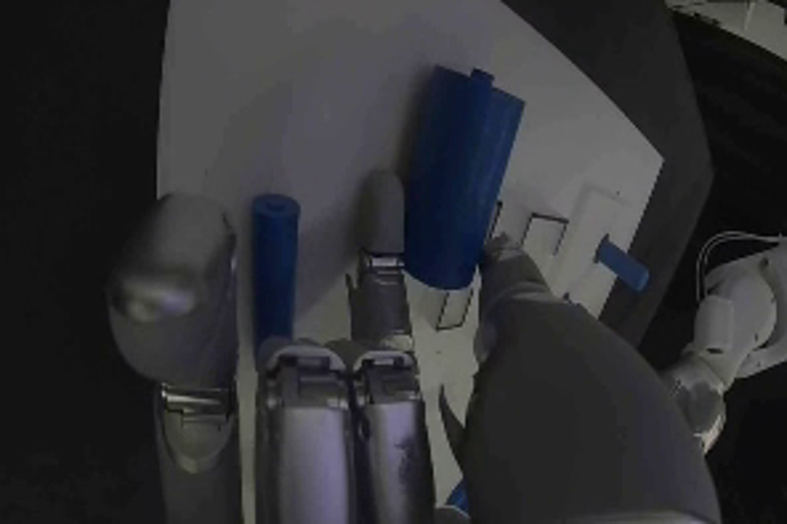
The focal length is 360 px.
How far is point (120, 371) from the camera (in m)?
0.096
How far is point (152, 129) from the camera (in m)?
0.076
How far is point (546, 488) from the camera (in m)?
0.053
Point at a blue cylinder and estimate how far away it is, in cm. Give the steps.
Location: (469, 126)
Endpoints: (409, 165), (498, 191)
Size in the image = √((498 − 409)² + (191 − 165)²) = 93 px
True size ≈ 3.1 cm
Depth = focal length × true size / size in the image = 360 × 3.1 / 93 = 12.0 cm
